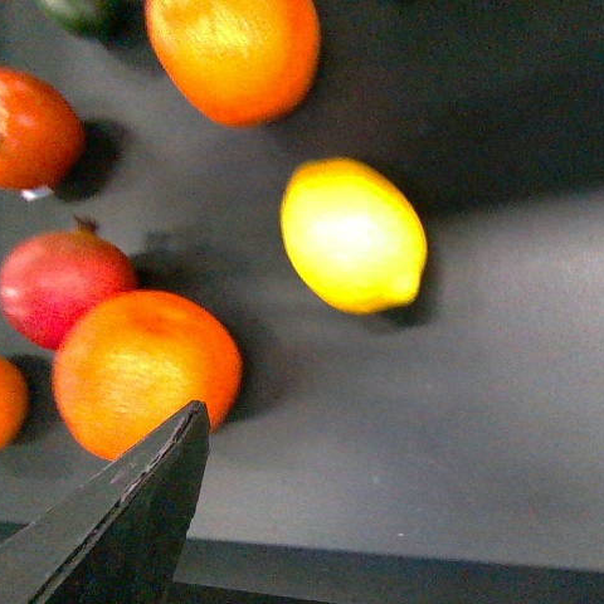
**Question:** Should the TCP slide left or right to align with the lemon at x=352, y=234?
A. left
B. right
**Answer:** A. left

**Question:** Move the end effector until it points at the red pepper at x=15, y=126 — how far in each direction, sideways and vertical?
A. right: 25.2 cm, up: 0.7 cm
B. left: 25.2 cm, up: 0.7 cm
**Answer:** B. left: 25.2 cm, up: 0.7 cm

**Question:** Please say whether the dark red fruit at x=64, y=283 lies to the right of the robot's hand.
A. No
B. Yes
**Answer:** A. No

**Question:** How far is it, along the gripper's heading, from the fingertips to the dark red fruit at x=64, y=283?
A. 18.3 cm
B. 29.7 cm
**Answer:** A. 18.3 cm

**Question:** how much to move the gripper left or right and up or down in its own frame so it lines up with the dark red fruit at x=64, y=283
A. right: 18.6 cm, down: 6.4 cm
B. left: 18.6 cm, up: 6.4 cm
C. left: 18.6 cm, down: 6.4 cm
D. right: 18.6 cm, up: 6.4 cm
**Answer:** C. left: 18.6 cm, down: 6.4 cm

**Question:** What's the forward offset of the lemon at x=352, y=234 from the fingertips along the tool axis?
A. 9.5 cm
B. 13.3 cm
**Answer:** B. 13.3 cm

